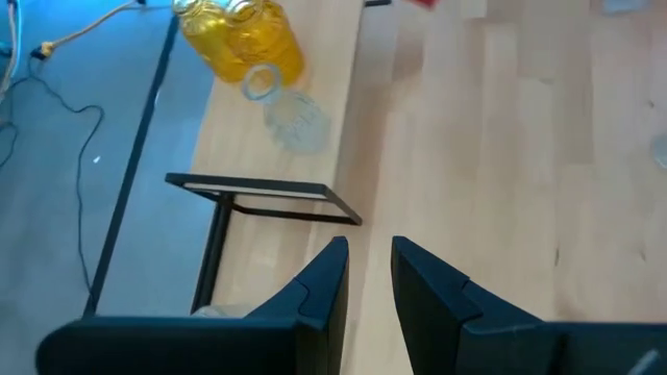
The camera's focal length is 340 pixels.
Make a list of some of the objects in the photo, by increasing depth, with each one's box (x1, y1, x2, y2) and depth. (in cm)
clear glass: [242, 64, 329, 153], 33.5 cm
yellow liquid jar: [173, 0, 304, 85], 37.0 cm
wooden shelf: [191, 0, 364, 190], 42.1 cm
yellow cable: [41, 0, 137, 57], 232.5 cm

